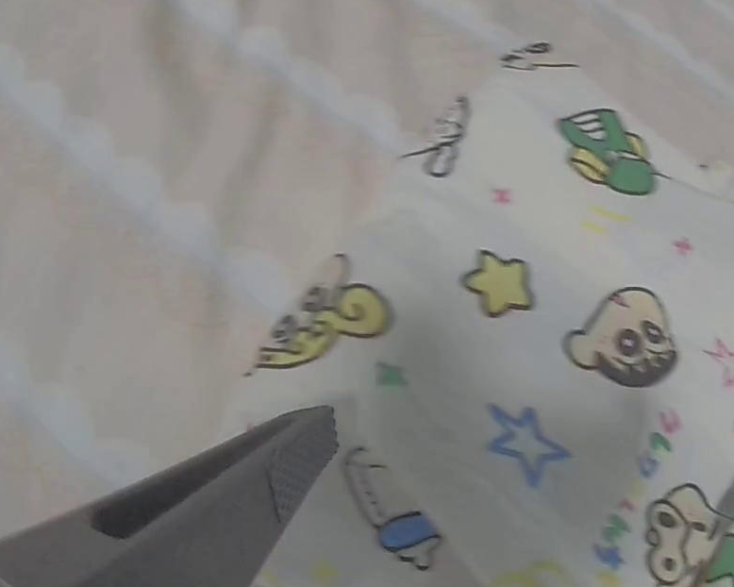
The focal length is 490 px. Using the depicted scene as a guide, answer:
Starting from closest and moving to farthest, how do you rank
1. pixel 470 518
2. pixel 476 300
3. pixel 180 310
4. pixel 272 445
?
1. pixel 272 445
2. pixel 470 518
3. pixel 476 300
4. pixel 180 310

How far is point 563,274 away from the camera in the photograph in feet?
0.517

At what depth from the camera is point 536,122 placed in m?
0.167

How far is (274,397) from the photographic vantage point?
0.474 ft

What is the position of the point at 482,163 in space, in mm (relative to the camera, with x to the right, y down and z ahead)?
(39, -44, 164)

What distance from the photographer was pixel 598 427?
150mm

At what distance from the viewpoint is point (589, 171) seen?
0.163 m

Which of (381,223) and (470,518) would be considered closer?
(470,518)

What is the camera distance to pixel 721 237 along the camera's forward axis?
162mm

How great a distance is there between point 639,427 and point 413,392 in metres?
0.080

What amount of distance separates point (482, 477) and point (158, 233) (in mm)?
133

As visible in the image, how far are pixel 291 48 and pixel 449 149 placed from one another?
8.8cm

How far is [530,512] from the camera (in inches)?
5.33

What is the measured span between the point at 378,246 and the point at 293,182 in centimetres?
5.2

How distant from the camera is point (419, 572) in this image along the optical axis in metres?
0.136

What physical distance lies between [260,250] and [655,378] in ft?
0.482

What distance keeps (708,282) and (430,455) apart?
12.9 centimetres

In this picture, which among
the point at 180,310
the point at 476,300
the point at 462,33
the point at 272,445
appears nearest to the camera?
the point at 272,445

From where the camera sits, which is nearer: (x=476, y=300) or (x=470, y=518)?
(x=470, y=518)

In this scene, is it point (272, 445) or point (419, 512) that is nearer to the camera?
point (272, 445)

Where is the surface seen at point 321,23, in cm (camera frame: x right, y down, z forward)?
(-2.7, -11.5, 20.2)

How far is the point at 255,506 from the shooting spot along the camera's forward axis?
0.090m

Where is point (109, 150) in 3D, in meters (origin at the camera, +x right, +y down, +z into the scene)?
(-0.099, -0.047, 0.183)
